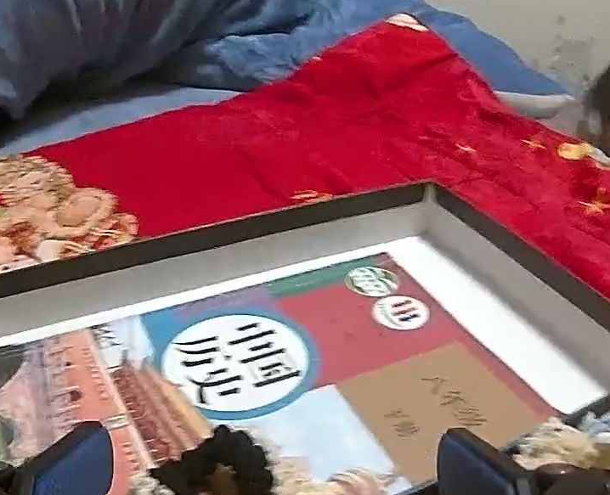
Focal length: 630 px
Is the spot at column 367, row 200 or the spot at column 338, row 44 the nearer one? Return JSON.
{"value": "spot at column 367, row 200"}

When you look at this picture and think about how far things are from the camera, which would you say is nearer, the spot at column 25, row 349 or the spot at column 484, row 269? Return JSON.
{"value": "spot at column 25, row 349"}

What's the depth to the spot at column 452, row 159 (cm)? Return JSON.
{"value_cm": 55.4}

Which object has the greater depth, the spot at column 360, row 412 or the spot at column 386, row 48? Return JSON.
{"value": "spot at column 386, row 48"}

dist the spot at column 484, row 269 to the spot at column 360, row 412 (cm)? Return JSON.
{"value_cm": 14.6}

